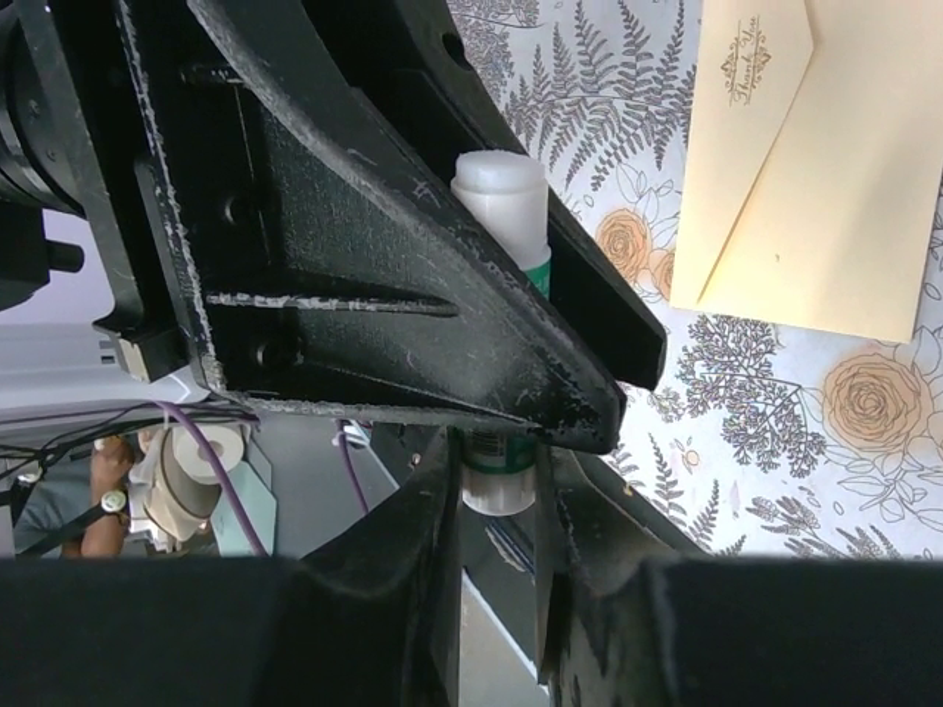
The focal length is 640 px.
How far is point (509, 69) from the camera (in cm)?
40.3
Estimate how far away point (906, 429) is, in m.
0.239
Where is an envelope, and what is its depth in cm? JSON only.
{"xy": [825, 92], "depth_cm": 25.2}
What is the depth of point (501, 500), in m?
0.134
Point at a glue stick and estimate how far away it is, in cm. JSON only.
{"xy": [500, 187], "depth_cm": 10.8}
